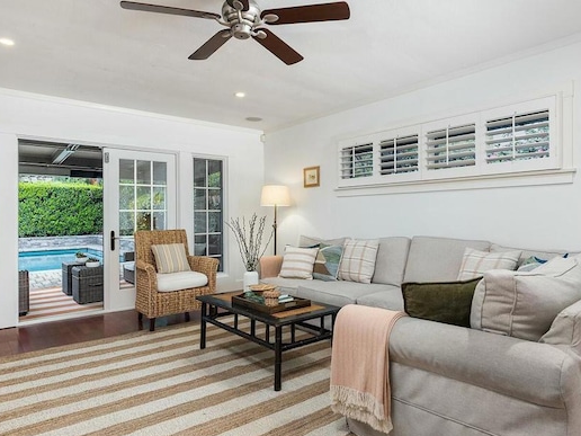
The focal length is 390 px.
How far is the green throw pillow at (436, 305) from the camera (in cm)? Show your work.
Edge pixels: (401, 285), (481, 279)
Physical span ≈ 34.5 cm
Span in the image = √((481 - 401)² + (285 - 279)²) = 80 px
Depth = focal length × physical span / span in the image = 390 × 34.5 / 80 = 168.2 cm
